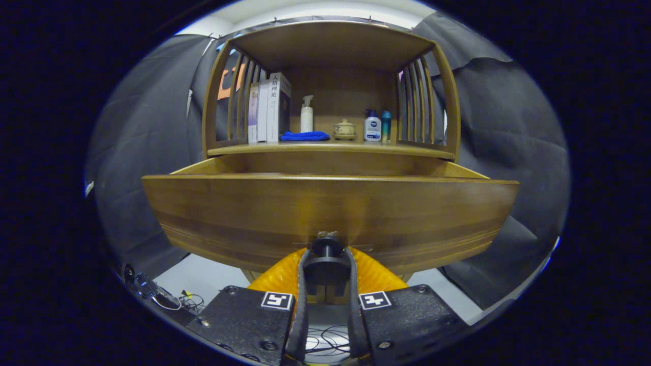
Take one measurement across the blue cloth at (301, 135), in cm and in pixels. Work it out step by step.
Real size ~ 14.6 cm
Opposite edges: (280, 136), (329, 135)
Apparent size = sqrt((329 - 280)**2 + (136 - 135)**2) = 49 px
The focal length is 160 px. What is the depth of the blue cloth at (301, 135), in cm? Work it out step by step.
Distance = focal length * real size / apparent size = 160 * 14.6 / 49 = 47.7 cm
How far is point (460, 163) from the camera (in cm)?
68.4
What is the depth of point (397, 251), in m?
0.149
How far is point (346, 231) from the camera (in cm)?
14.0
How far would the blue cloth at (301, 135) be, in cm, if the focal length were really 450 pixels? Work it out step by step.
Distance = focal length * real size / apparent size = 450 * 14.6 / 49 = 134.1 cm
